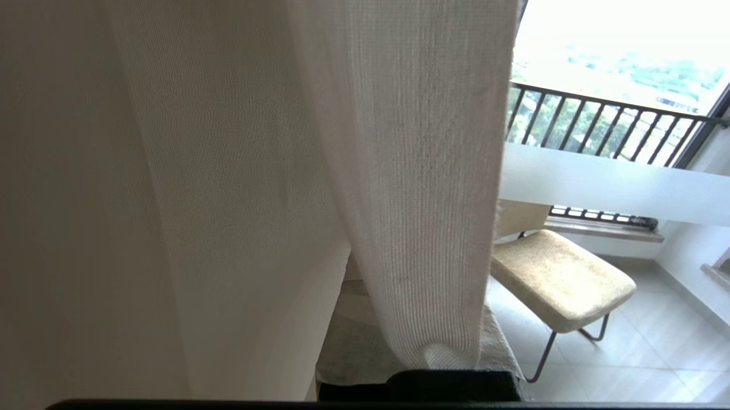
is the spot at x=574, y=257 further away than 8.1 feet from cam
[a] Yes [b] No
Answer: [b]
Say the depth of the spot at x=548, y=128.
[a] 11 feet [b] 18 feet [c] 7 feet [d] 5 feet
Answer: [c]
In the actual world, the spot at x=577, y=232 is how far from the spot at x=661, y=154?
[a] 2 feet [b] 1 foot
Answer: [a]
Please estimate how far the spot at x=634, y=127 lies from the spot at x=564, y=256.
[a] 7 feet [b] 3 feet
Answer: [b]
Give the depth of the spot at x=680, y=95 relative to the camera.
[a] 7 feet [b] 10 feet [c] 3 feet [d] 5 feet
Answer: [a]
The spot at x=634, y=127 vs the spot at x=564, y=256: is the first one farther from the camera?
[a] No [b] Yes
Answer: [b]
